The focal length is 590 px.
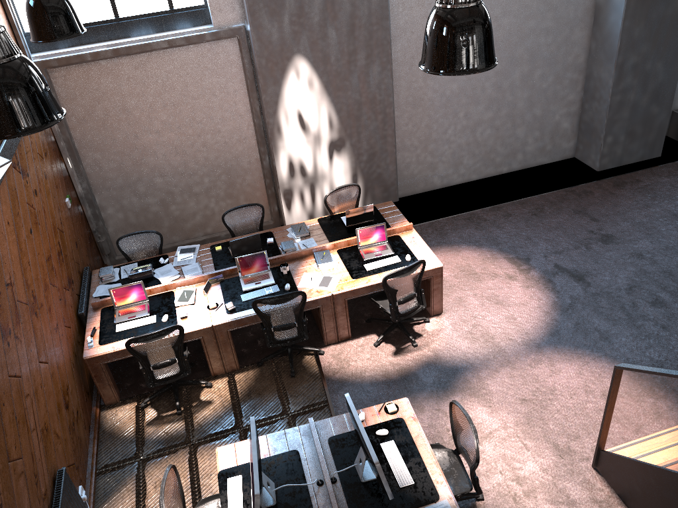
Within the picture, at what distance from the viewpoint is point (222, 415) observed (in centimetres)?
630

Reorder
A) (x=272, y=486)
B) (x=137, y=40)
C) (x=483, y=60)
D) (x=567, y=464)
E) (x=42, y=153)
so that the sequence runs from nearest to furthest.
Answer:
(x=483, y=60) → (x=272, y=486) → (x=567, y=464) → (x=42, y=153) → (x=137, y=40)

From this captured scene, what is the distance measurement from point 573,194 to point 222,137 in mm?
5570

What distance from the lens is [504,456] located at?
18.2 ft

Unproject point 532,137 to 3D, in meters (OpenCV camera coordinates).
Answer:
(3.30, -2.00, 10.03)

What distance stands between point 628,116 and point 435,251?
4142 mm

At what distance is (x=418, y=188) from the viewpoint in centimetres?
992

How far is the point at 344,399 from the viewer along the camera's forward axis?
6.32m

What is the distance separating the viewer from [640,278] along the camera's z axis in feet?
24.7

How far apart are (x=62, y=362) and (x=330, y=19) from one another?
5290 millimetres

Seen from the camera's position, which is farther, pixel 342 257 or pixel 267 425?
pixel 342 257

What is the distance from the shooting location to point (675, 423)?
417 centimetres

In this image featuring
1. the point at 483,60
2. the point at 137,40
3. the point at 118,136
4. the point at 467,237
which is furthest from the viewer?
the point at 467,237

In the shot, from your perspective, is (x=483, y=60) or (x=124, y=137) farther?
(x=124, y=137)

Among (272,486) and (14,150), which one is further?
(14,150)

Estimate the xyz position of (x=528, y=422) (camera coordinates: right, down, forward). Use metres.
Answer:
(1.88, 1.67, 5.83)

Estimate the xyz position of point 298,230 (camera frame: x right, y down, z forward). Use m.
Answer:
(-0.54, -0.31, 7.79)

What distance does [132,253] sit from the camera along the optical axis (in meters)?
7.71

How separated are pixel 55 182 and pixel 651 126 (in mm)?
9171

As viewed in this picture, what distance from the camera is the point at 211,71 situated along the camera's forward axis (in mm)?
7975

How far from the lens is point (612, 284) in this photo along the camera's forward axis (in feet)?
24.5

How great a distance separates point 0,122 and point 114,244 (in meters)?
6.32

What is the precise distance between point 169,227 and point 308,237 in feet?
8.35
